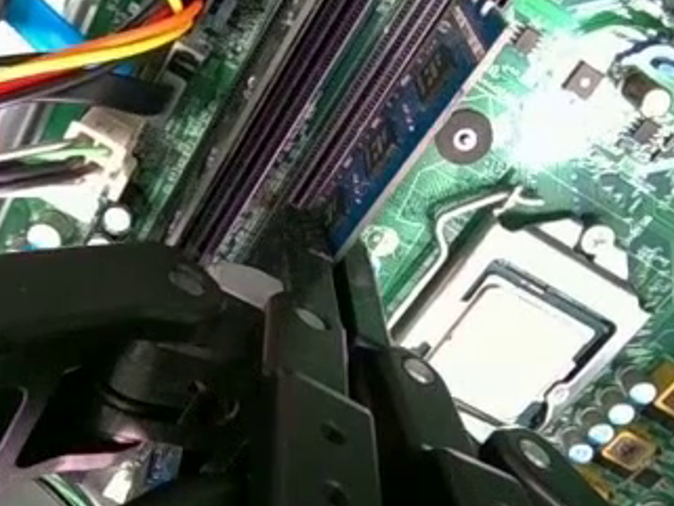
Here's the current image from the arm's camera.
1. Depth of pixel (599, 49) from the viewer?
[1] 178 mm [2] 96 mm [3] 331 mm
1
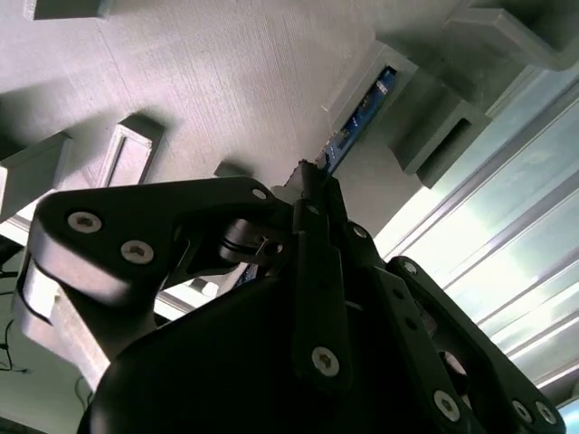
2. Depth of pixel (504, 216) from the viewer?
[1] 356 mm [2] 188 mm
2
